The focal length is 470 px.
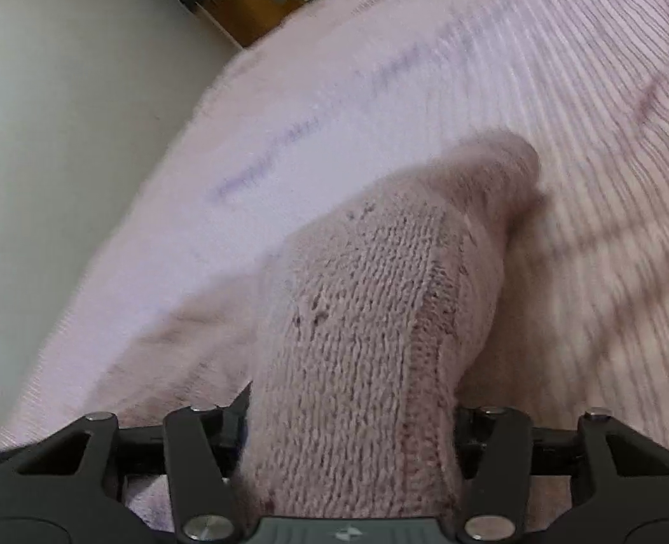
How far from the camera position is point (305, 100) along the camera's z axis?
0.645 meters

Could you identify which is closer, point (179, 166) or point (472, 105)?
point (472, 105)

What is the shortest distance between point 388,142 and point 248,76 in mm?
962

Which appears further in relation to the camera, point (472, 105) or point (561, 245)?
point (472, 105)

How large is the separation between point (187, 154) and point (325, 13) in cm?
55.4

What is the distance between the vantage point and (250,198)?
54.8cm

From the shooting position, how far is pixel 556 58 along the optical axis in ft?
0.984

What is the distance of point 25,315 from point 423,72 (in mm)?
1829

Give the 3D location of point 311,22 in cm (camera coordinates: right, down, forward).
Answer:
(-7.0, -70.3, 121.0)

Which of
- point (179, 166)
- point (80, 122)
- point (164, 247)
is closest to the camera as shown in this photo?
point (164, 247)

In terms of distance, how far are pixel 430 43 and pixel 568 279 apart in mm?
387

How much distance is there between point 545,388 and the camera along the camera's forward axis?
0.522 ft

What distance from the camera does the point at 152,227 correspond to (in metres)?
0.797

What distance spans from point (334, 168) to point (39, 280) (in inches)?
70.04

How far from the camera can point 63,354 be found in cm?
73.6

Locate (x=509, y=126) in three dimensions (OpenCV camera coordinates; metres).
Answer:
(0.118, -0.099, 0.295)

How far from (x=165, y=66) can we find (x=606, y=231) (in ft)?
9.842

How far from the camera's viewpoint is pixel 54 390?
0.651 m

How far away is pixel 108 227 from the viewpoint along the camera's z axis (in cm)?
207.1

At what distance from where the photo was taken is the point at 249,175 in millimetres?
593

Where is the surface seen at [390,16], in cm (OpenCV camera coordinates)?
(8.9, -42.4, 70.3)

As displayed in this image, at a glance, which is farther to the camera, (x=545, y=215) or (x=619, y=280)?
(x=545, y=215)

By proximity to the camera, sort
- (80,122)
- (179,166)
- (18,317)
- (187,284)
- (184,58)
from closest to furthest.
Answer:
(187,284) < (179,166) < (18,317) < (80,122) < (184,58)
